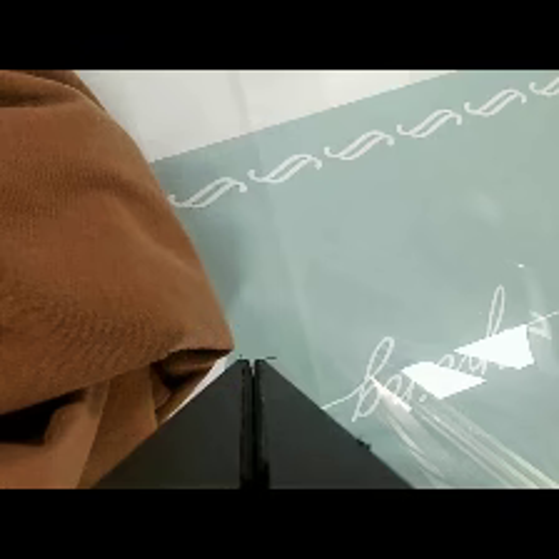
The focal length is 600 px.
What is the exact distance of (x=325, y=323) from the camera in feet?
0.89

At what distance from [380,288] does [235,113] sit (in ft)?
0.34

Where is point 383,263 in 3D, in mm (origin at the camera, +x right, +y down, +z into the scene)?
(56, -12, 273)

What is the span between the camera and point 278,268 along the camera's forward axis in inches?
10.20

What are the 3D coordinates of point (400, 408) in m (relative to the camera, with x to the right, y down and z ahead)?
(0.069, 0.059, 0.296)

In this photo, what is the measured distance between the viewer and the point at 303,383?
0.28 m

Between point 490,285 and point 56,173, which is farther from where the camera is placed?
point 490,285

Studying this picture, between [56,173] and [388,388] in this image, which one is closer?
[56,173]

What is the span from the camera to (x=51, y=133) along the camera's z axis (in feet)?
0.57

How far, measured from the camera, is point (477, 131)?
0.27 meters

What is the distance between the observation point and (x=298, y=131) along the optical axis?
0.808ft

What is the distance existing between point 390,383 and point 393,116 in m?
0.12

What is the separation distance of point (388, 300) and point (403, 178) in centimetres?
5.6

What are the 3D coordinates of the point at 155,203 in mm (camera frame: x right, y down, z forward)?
(-33, -28, 192)

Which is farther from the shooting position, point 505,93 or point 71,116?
point 505,93

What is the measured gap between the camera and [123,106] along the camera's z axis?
0.23 m

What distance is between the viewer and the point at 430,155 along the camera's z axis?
0.27m

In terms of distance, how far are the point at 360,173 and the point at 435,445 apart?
0.483ft

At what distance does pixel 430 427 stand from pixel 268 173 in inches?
6.13

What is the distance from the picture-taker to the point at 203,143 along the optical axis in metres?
0.24

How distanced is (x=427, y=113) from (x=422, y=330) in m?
0.10
